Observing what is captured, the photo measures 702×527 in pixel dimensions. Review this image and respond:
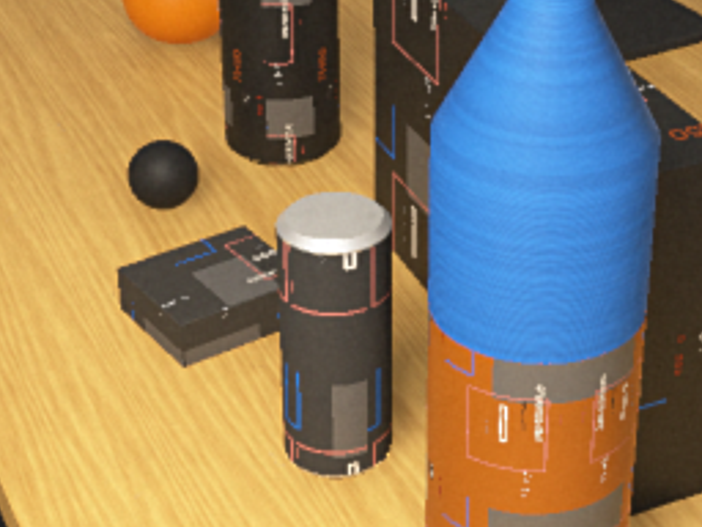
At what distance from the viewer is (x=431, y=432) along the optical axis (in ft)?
2.290

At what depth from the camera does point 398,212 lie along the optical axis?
3.246 ft

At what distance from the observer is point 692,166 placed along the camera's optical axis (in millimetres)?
709

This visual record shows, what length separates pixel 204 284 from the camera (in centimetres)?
93.4

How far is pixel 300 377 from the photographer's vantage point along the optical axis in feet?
2.640

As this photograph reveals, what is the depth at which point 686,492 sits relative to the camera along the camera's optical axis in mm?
809

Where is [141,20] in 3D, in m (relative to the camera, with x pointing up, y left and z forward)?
(0.176, 0.150, 1.241)

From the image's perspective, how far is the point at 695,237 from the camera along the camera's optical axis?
73.0 centimetres

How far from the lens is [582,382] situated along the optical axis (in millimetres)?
648

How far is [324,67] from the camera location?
1077 millimetres
